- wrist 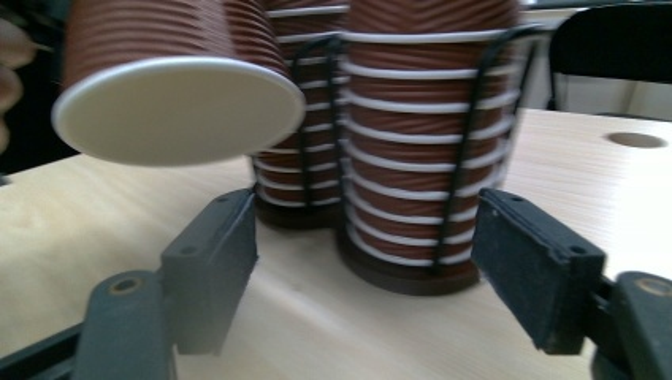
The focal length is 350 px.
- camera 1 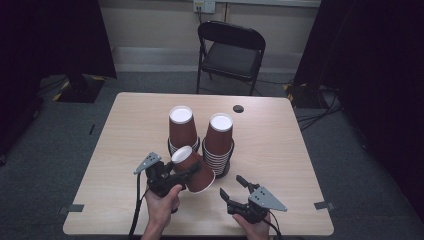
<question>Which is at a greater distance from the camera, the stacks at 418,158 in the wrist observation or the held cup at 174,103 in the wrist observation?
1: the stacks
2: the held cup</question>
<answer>1</answer>
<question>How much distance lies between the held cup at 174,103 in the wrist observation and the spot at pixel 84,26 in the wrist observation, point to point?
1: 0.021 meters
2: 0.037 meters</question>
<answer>2</answer>
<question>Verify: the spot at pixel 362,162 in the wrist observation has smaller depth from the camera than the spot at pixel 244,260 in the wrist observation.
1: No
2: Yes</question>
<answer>1</answer>
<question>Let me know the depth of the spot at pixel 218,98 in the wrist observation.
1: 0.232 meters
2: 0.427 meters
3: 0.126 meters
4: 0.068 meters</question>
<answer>3</answer>
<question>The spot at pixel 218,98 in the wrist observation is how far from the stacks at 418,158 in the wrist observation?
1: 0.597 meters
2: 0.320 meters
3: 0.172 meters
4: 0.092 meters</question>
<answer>4</answer>
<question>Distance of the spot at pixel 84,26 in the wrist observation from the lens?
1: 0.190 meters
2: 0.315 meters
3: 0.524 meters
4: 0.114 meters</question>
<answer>4</answer>
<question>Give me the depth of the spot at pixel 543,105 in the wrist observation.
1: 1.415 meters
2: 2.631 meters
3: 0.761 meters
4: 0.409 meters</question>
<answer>1</answer>
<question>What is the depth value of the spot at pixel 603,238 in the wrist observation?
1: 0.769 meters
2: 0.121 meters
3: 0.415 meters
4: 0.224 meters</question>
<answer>4</answer>
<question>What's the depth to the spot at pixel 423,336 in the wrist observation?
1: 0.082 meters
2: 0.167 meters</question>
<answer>2</answer>
